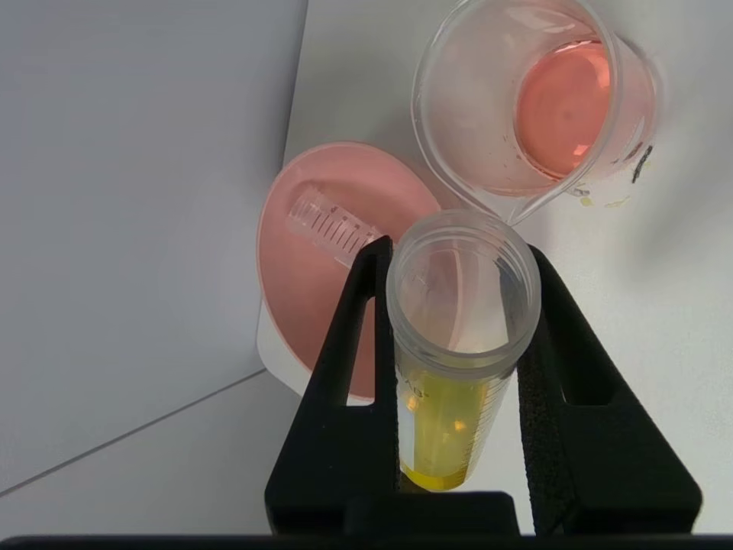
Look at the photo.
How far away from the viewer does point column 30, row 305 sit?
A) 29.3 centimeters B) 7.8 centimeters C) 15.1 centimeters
A)
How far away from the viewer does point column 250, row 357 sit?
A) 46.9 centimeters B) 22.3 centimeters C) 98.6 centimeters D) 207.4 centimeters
A)
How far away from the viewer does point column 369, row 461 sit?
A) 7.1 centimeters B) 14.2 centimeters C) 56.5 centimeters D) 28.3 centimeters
A)
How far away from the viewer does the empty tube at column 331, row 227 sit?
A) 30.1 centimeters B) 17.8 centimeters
A)
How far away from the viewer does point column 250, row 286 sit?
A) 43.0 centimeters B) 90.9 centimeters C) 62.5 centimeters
A)
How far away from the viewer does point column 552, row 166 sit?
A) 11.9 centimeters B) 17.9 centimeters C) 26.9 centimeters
C)
